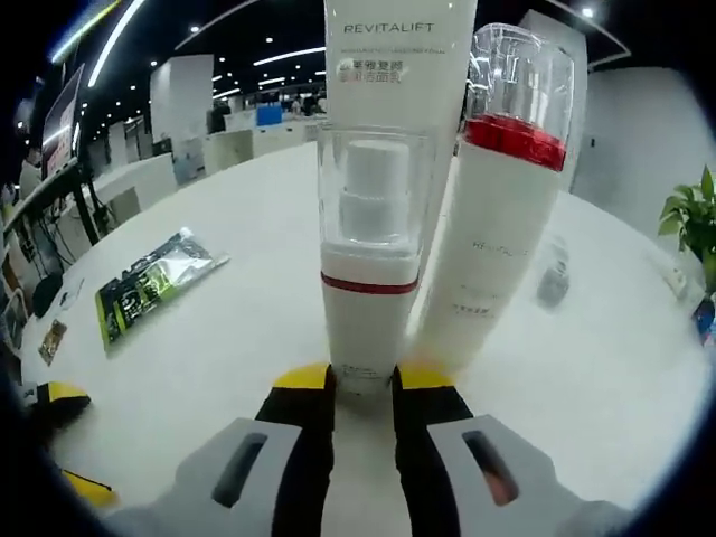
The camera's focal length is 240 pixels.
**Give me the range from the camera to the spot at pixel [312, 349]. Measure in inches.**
5.8 inches.

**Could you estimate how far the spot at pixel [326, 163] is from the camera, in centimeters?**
6.4 centimeters.

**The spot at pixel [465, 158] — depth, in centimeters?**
7.1 centimeters.

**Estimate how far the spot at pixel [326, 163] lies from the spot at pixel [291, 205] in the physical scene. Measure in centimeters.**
28.8 centimeters.

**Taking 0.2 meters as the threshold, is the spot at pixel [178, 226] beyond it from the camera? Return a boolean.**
True

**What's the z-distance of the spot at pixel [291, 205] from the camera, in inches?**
13.0 inches.

